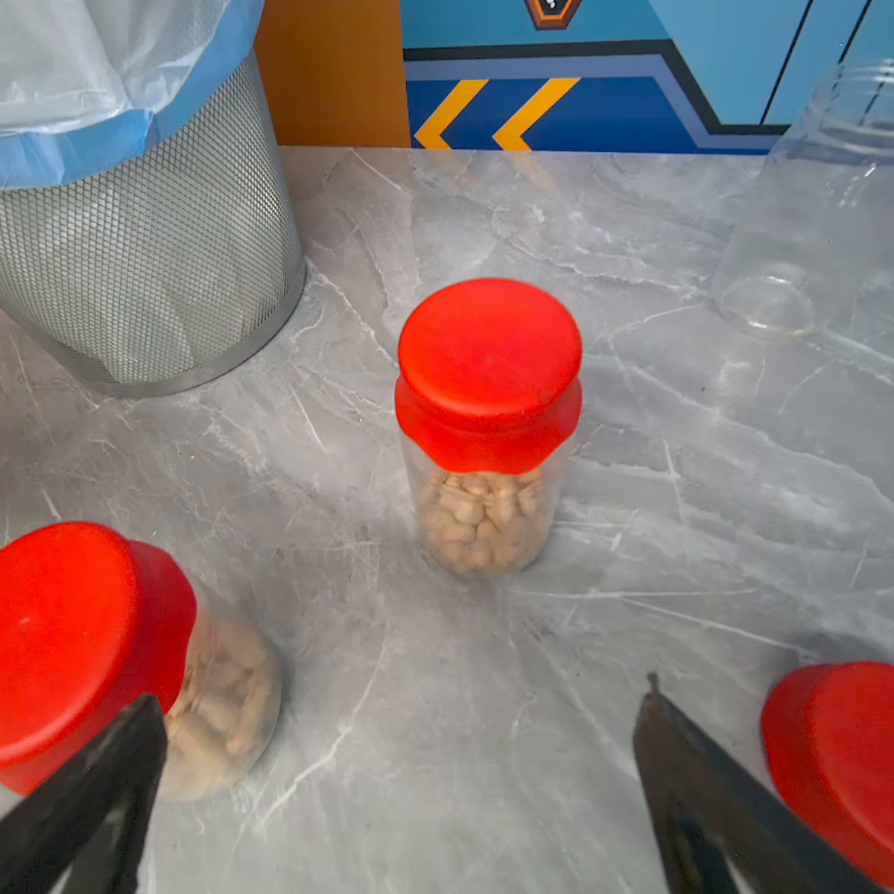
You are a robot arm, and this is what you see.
In gripper-forward terms, how far away is the red lid at <491, 343> from the tips, in m? Answer: 0.109m more.
Which direction and how far sideways to align the fingertips with the red lid at <491, 343>, in m? Answer: Approximately 0.031m to the right.
As viewed from the wrist camera, by how much is the red lid at <491, 343> above or below the gripper's line, in m? Answer: Go 0.037m up.
